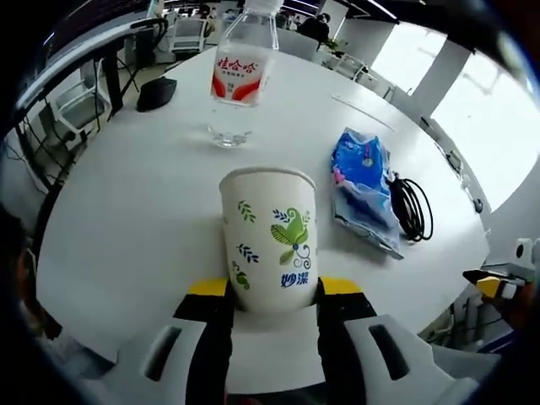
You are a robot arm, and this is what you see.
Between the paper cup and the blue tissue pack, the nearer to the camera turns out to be the paper cup.
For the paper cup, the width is 54 millimetres.
